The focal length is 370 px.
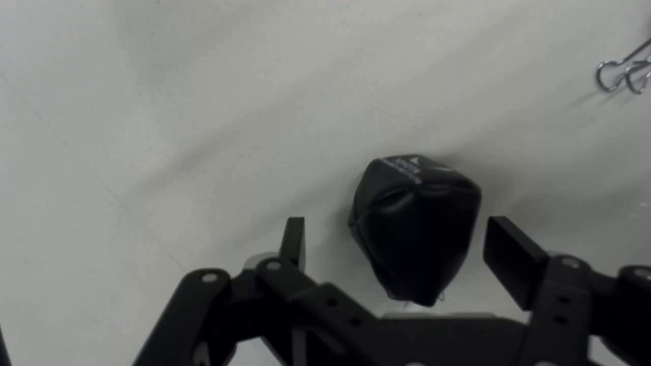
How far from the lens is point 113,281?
20.4cm

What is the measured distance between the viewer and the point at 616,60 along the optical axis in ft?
0.575

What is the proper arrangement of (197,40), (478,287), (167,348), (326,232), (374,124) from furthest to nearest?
(478,287), (326,232), (374,124), (197,40), (167,348)

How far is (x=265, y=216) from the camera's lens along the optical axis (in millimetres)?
195

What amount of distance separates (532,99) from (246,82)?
0.136 meters

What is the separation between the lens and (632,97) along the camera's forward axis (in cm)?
18.3

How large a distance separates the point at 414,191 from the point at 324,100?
0.065 meters

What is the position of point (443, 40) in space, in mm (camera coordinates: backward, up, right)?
(-166, 64, 52)

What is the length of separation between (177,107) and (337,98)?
0.240 ft

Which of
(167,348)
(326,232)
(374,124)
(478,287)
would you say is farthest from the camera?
(478,287)

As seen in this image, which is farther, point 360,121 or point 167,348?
point 360,121

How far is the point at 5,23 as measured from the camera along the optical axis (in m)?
0.151

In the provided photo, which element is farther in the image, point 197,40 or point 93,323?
point 93,323

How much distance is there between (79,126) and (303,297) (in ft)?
0.465

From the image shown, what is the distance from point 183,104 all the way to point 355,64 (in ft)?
0.262

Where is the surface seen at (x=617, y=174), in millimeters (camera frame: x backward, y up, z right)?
(-201, 6, 156)

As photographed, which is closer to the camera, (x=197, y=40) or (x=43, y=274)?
(x=197, y=40)

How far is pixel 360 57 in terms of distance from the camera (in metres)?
0.167

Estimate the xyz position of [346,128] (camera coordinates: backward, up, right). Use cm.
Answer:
(-17.9, 2.8, 0.9)

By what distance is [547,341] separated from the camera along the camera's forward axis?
77 mm

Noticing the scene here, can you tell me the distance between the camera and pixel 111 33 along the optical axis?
0.156 metres

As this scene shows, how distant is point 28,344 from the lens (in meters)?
0.214

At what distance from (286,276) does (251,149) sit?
8.5cm
